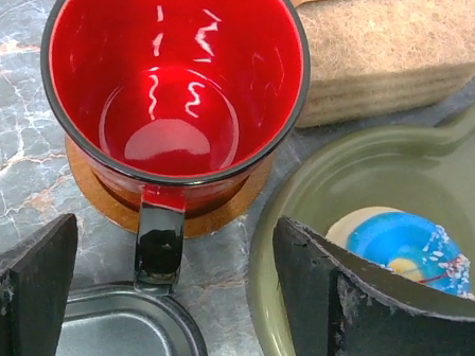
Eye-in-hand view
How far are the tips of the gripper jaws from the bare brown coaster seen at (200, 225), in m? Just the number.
0.061
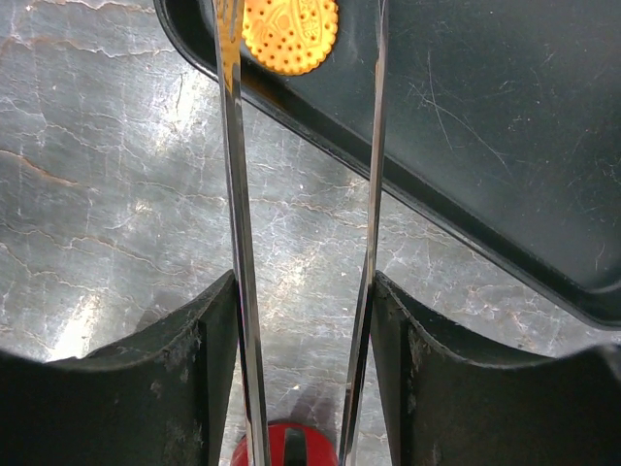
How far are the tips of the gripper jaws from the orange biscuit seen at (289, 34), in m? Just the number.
0.122
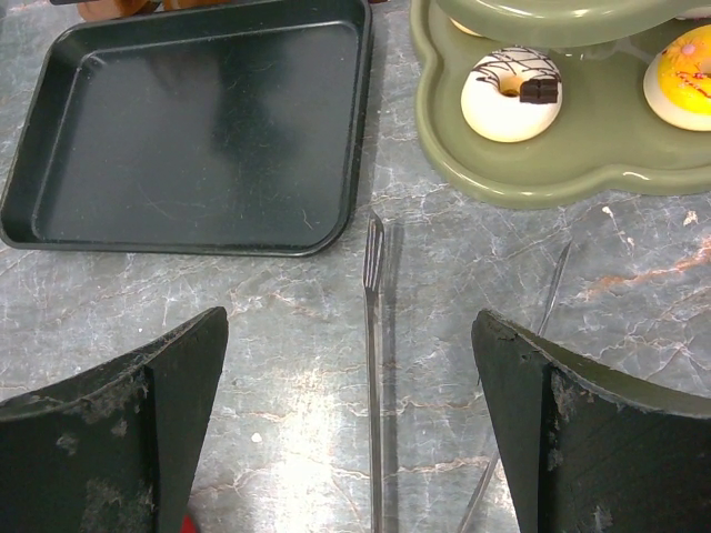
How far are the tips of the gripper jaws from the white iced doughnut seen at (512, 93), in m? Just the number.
0.235
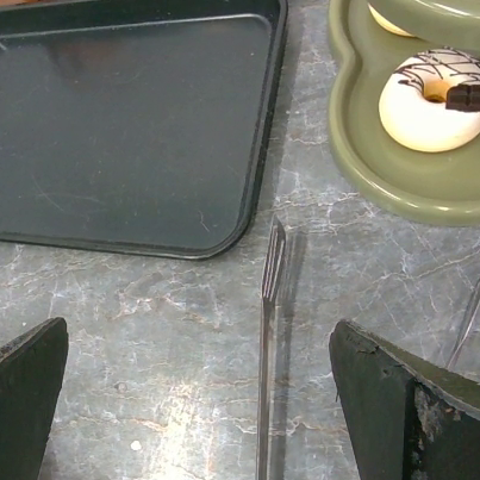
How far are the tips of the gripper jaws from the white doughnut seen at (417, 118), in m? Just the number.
0.232
